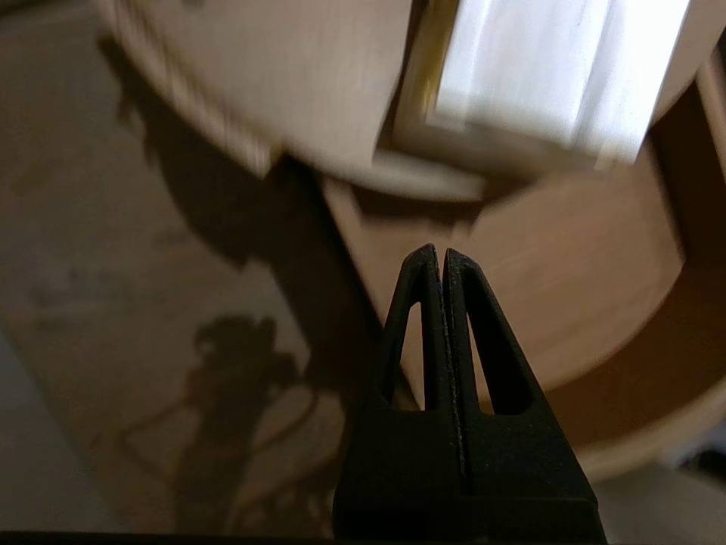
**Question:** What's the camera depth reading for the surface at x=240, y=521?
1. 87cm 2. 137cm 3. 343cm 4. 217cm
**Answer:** 1

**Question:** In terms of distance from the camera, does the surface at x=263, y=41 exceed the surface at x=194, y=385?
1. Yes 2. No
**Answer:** 2

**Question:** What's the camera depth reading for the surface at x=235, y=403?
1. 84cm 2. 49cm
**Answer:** 1

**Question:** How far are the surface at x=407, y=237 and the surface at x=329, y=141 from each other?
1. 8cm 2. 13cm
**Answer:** 2

